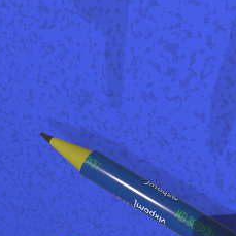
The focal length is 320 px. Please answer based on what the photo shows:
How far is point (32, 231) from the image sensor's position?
22.9 cm

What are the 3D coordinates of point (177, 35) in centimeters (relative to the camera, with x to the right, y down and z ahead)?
(2.6, -3.6, 14.1)

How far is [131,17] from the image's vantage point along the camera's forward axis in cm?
15.0

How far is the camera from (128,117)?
165 millimetres

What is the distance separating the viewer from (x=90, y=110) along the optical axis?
17.6 cm

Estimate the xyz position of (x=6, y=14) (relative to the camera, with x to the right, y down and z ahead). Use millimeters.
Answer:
(-57, -53, 185)

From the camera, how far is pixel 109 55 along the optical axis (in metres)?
0.16

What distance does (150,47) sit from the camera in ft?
0.49

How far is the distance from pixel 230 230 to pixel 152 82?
0.267 feet

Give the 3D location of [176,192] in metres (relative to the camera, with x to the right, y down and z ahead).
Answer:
(0.030, 0.039, 0.163)

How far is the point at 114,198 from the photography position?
18.5cm

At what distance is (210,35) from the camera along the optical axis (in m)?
0.13

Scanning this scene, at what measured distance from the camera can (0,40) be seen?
0.19 meters
